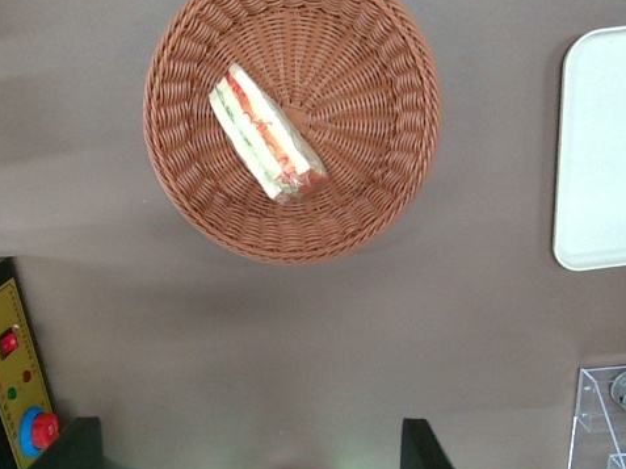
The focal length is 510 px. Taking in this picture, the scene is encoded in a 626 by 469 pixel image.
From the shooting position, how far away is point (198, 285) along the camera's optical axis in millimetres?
610

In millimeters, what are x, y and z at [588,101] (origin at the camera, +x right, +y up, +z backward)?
(296, 142, -565)

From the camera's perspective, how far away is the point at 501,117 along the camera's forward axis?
0.567 metres

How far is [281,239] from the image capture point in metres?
0.560

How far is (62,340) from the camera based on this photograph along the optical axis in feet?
2.047

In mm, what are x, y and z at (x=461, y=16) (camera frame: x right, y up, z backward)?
(150, 221, -535)

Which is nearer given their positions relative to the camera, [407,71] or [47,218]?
[407,71]

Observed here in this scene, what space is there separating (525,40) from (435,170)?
15.8cm

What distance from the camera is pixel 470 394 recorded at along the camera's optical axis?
67.1 centimetres

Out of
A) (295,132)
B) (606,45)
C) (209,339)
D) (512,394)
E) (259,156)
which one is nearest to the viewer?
(259,156)

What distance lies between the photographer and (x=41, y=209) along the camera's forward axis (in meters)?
0.574

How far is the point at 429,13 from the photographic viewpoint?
53.3 centimetres

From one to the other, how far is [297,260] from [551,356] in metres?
0.367

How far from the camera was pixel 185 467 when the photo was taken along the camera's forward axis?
68.8 centimetres

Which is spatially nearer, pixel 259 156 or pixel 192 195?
pixel 259 156

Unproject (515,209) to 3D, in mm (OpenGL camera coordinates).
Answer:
(233, 28, -598)

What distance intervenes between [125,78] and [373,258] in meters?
0.339

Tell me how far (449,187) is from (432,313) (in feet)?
0.520

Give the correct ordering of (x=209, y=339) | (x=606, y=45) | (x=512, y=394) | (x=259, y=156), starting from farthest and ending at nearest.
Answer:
(x=512, y=394), (x=209, y=339), (x=606, y=45), (x=259, y=156)

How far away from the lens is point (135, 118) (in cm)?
55.0

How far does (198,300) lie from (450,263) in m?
0.308

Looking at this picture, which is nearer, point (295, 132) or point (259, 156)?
point (259, 156)

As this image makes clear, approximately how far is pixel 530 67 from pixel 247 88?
11.85 inches
